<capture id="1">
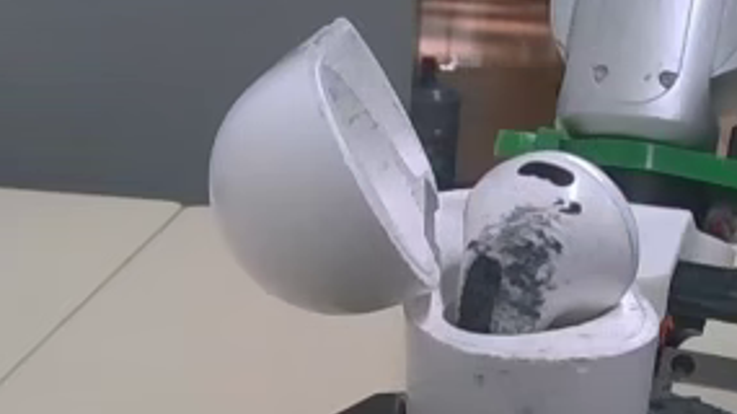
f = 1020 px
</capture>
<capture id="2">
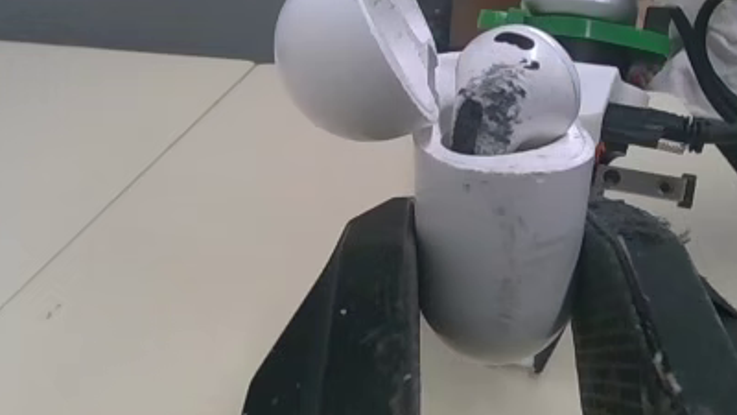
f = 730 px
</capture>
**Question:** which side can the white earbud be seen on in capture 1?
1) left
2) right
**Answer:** 2)

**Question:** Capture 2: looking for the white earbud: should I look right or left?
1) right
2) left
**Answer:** 1)

